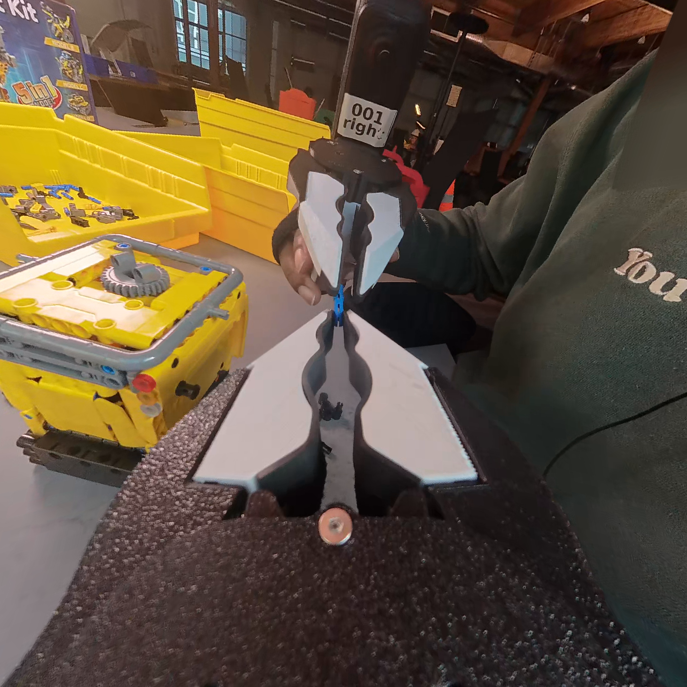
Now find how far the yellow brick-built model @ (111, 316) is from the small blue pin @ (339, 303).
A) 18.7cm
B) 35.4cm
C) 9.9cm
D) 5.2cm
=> C)
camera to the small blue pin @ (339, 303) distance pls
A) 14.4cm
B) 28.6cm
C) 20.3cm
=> A)
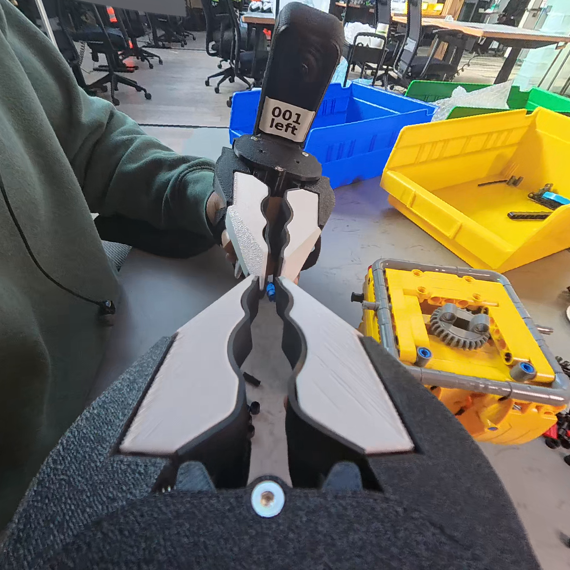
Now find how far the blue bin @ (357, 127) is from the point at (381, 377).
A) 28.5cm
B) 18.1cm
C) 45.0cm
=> C)
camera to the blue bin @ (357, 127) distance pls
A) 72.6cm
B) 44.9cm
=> B)
